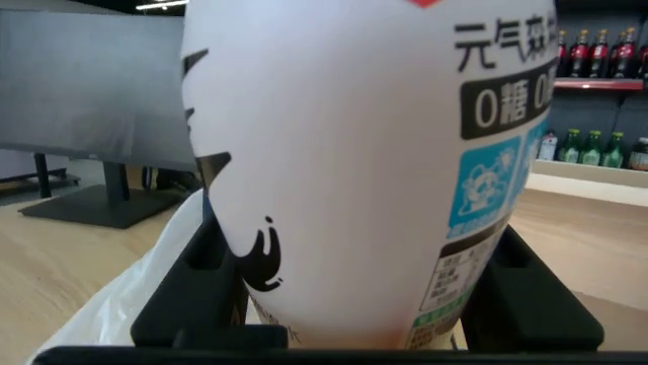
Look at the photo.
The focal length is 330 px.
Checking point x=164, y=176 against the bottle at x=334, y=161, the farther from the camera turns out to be point x=164, y=176.
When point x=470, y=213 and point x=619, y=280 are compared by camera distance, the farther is point x=619, y=280.
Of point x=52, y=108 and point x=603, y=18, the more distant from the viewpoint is point x=603, y=18.
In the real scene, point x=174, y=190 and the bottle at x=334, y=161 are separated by 810 mm, point to point.
